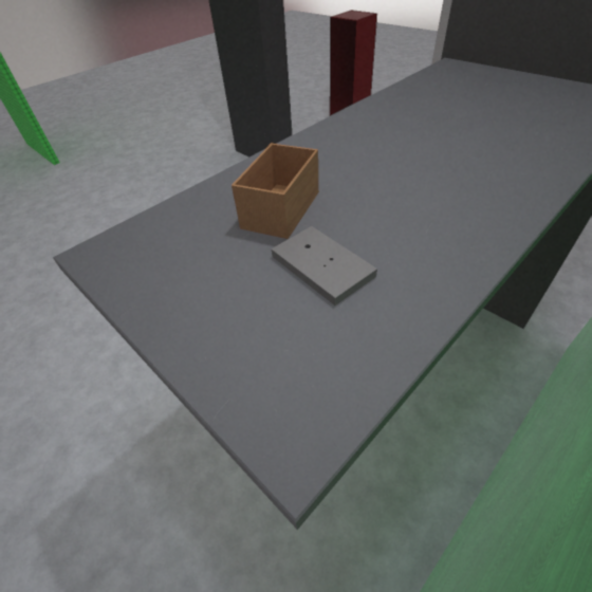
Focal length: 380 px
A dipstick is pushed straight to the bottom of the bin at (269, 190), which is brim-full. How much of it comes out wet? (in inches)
about 3.0 inches
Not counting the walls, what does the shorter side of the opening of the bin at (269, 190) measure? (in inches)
about 3.1 inches
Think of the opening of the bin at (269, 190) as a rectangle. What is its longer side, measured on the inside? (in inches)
about 5.2 inches
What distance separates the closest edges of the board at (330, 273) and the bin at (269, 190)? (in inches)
about 0.6 inches
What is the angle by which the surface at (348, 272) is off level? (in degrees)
about 0 deg
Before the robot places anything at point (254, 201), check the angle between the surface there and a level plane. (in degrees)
about 90 deg
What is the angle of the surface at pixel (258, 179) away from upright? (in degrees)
about 0 deg
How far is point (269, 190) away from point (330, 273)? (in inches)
about 5.9 inches
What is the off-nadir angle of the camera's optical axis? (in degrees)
about 43 deg
